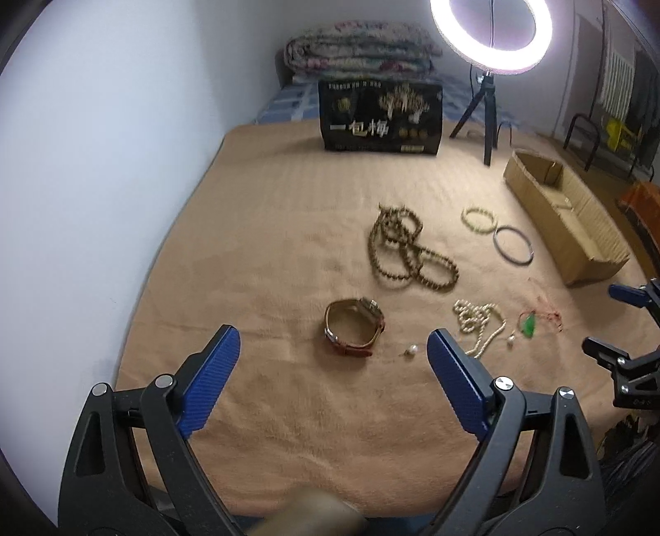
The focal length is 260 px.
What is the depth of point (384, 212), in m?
0.330
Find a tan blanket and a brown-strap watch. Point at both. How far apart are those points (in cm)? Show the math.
Tan blanket: pixel (268, 256), depth ≈ 31.3 cm
Brown-strap watch: pixel (354, 327), depth ≈ 25.0 cm
Offset in the image plane ≈ 12.5 cm
Depth offset = 31.3 - 25.0 = 6.3 cm
Straight-line distance = √(offset in the image plane² + depth offset²) = √(12.5² + 6.3²) = 14.0 cm
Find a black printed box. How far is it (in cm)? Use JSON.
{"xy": [381, 117], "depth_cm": 42.0}
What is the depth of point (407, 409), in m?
0.194
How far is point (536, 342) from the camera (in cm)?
20.9
